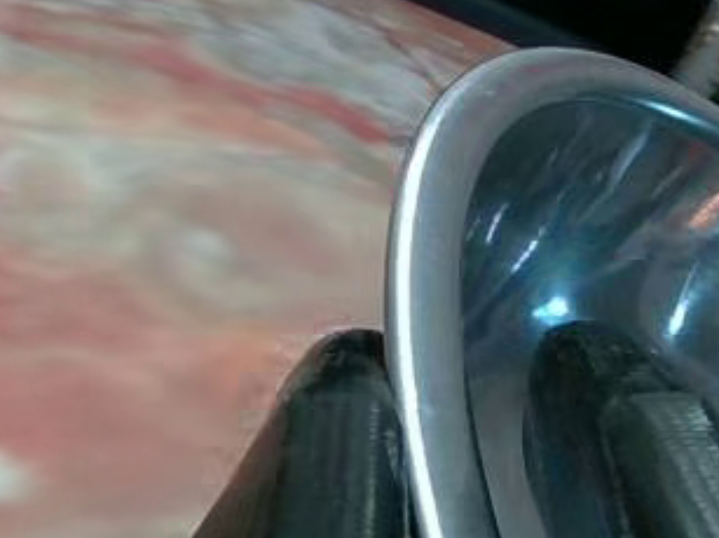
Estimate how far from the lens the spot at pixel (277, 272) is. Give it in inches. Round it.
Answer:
Roughly 13 in.
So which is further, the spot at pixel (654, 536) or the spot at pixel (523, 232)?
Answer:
The spot at pixel (523, 232).
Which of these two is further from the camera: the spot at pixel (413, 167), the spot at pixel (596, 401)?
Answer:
The spot at pixel (413, 167).
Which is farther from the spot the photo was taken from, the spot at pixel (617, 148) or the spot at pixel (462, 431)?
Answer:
The spot at pixel (617, 148).
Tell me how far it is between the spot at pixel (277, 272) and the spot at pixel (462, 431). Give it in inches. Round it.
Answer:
Roughly 10 in.
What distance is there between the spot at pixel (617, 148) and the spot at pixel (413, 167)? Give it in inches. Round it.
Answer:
Roughly 2 in.
